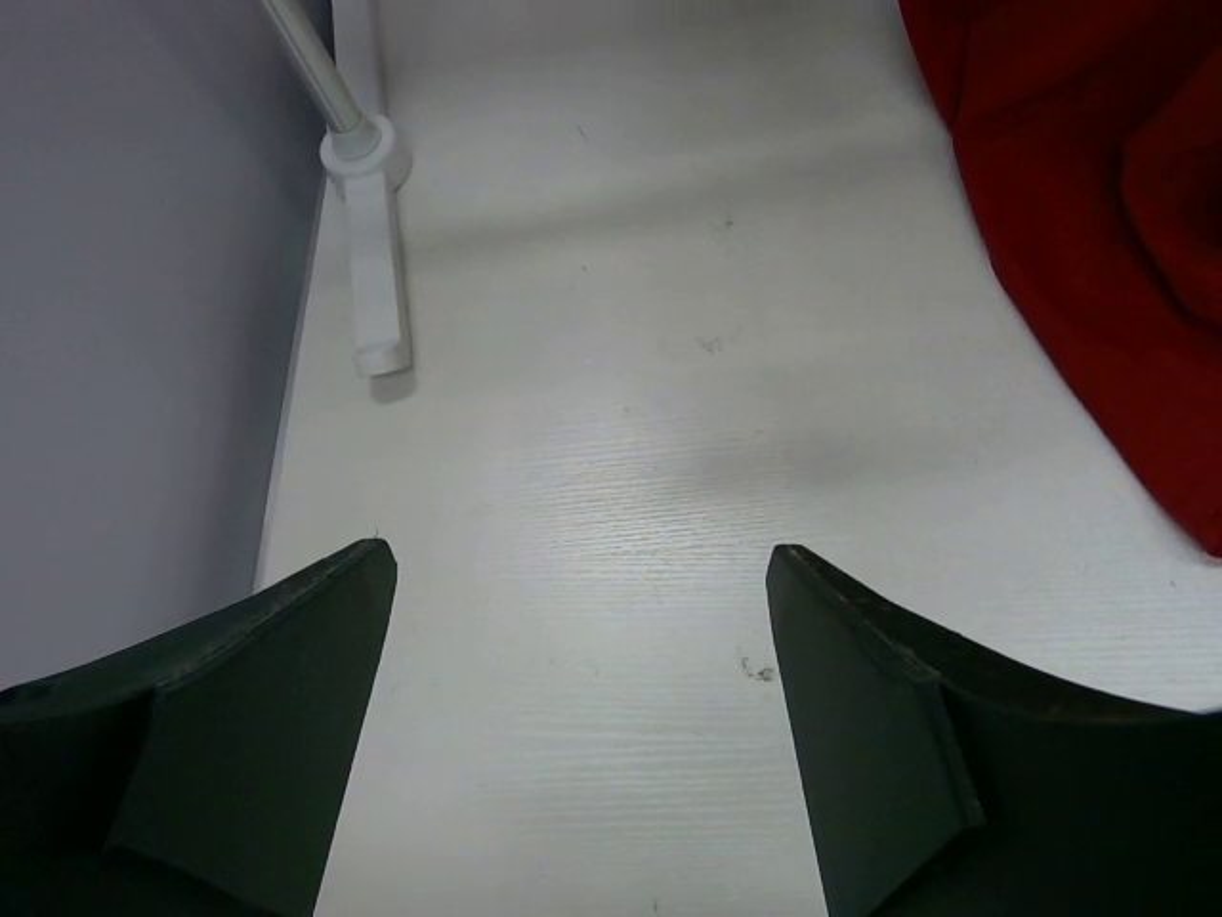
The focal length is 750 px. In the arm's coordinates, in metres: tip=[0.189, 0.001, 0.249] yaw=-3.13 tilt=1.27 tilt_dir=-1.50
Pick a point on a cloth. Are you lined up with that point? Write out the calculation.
Cloth: pixel (1079, 106)
Spot straight below the gripper: (680, 685)
Error right in the image: about 0.235 m
Error up in the image: about 0.304 m
Image right, in the arm's axes = (cos(yaw), sin(yaw)) = (cos(-3.13), sin(-3.13)) = (-1.000, -0.012)
Image up, in the arm's axes = (-sin(yaw), cos(yaw)) = (0.012, -1.000)
Move = error right * image right + error up * image up = 0.235 * (-1.000, -0.012) + 0.304 * (0.012, -1.000) = (-0.231, -0.307) m
Target = tip + move = (0.189, 0.001) + (-0.231, -0.307) = (-0.042, -0.306) m
Length of the move = sqrt((-0.231)^2 + (-0.307)^2) = 0.384 m
Lined up (within 0.02 m)? 0.384 >= 0.02, so no
